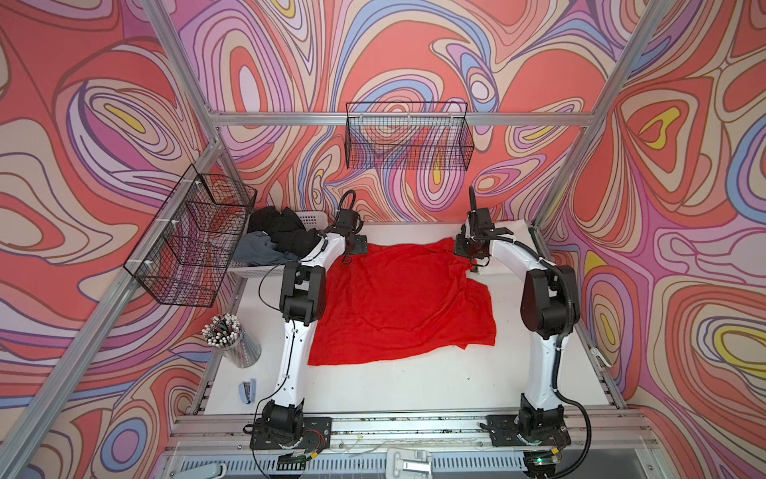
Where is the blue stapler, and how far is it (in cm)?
(248, 390), 79.9 cm
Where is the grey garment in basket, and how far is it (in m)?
(253, 249), 1.013 m
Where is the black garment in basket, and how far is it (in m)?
(287, 230), 1.079 m
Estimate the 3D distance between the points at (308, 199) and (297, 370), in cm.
73.2
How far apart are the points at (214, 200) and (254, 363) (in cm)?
51.3
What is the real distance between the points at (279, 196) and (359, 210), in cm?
32.8
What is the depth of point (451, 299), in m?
0.986
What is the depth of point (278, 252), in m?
1.022
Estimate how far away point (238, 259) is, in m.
1.018
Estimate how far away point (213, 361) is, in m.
0.918
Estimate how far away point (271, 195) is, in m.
1.175
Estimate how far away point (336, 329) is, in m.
0.938
